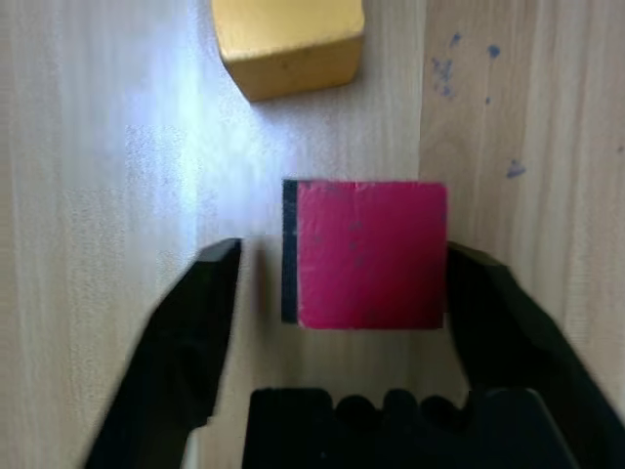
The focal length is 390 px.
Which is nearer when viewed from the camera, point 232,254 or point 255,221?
point 232,254

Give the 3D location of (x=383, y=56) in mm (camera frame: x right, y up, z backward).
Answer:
(28, 65, -139)

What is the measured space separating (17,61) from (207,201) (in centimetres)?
8.6

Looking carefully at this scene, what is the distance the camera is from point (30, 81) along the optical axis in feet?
0.46

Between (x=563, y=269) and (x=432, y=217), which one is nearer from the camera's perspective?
(x=432, y=217)

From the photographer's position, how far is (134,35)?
0.457 ft

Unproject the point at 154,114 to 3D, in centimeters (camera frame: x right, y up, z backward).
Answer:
(-5.6, 4.4, -14.2)

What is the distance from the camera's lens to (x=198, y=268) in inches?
3.94

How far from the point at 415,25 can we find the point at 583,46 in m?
0.06

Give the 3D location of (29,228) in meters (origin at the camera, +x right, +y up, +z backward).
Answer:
(-0.104, 0.003, -0.144)

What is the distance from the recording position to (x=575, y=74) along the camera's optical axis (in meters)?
0.14

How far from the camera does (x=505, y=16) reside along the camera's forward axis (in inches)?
5.40

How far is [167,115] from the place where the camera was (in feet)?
0.47

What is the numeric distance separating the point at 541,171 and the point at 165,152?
0.14 metres

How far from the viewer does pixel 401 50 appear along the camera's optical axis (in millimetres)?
139

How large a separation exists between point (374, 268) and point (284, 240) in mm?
43

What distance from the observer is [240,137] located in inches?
5.58

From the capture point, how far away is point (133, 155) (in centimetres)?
14.2

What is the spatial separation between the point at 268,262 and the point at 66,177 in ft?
0.27

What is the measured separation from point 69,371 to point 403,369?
0.13 metres

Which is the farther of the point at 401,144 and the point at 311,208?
the point at 401,144
